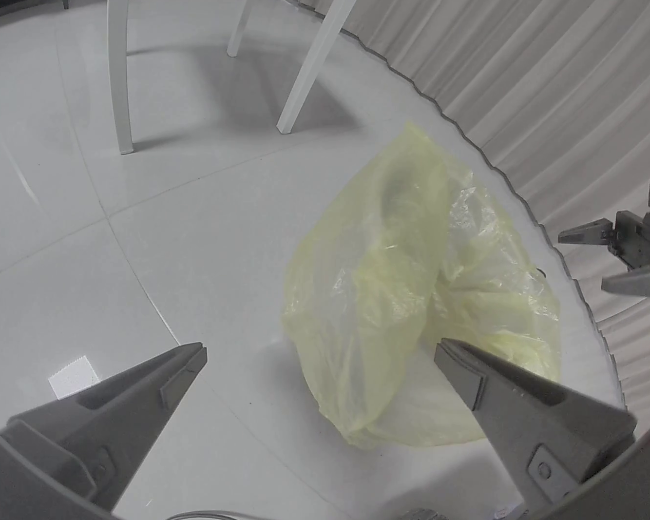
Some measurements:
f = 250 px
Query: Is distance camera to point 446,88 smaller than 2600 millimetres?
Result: yes
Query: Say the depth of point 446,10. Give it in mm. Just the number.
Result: 832
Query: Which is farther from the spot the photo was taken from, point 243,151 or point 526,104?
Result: point 526,104
